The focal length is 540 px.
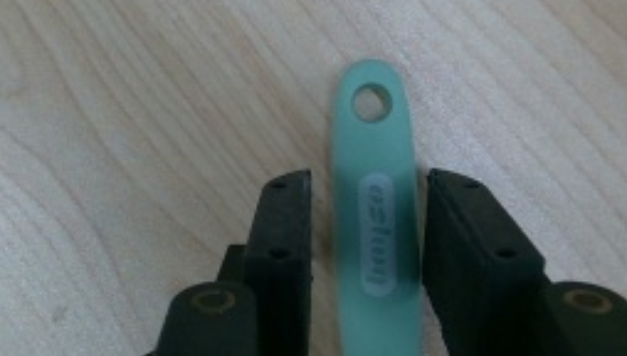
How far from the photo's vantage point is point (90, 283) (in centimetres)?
11.6

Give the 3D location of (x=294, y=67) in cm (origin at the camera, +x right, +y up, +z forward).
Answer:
(-0.4, 2.3, 11.2)

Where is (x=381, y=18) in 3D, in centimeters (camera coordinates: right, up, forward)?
(1.4, 3.3, 11.1)

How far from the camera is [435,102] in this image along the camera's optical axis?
112 mm

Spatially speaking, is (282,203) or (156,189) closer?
(282,203)

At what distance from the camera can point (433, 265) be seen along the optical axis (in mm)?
91

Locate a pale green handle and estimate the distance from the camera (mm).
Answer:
[376, 292], 92 mm

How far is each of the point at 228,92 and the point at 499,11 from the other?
2.32 inches

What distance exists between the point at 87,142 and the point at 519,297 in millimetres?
89

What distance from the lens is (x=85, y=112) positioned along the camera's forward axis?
11.3cm

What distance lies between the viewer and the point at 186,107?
0.113 m

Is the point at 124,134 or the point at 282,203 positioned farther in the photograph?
the point at 124,134

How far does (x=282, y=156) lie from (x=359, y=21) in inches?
1.27

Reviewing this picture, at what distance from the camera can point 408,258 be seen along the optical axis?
0.092 m

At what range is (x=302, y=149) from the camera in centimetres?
11.3

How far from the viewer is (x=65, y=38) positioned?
112mm
